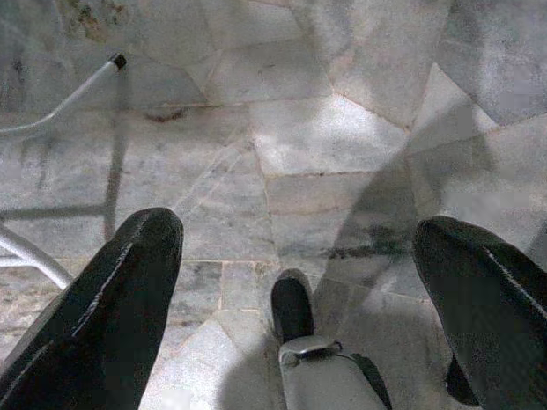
* **range to the surface at [423, 24]:** 65.8 centimetres
* **the surface at [100, 103] distance from lens:** 68.2 centimetres
* **est. distance the surface at [318, 130] to the surface at [260, 57]:** 18.1 centimetres
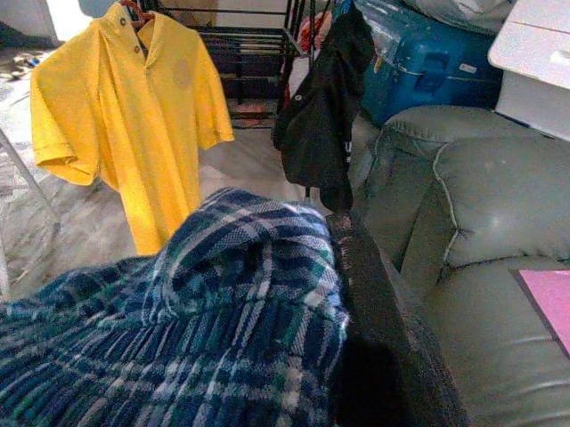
* **range to the surface at [337, 26]:** 65.3 centimetres
* **the surface at [215, 245] distance from lens:** 7.3 centimetres
* **est. distance the surface at [337, 26] to the surface at [188, 272]:** 68.2 centimetres
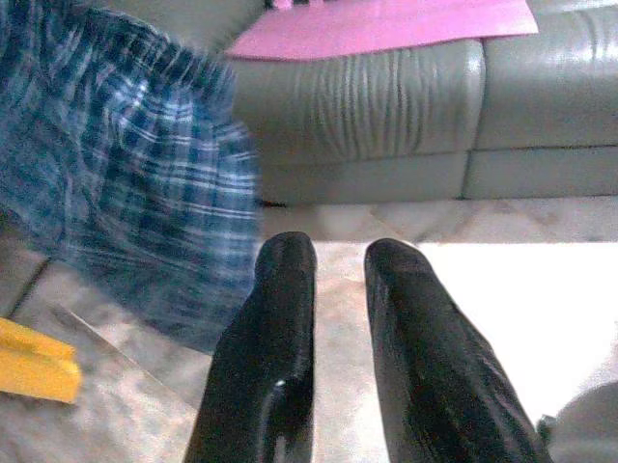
* **range to the surface at [572, 269]:** 83.1 centimetres
* **the surface at [346, 431] distance from lens:** 70.1 centimetres
* **est. distance the surface at [572, 269] to the surface at [346, 431]:** 58.5 centimetres
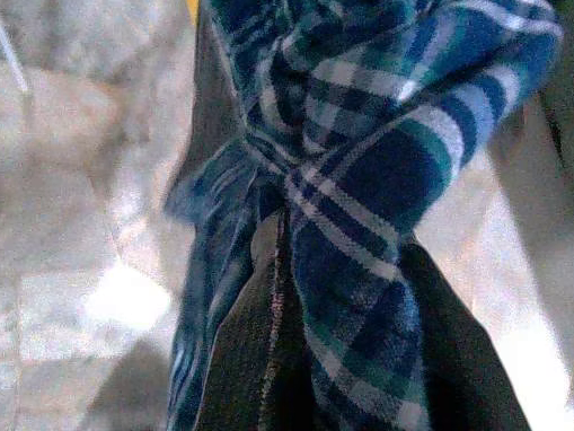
* **range to the surface at [536, 249]:** 74.6 centimetres
* **the surface at [360, 408] distance from lens:** 5.5 centimetres
* **est. distance the surface at [230, 344] to the surface at [34, 16]:** 111.0 centimetres
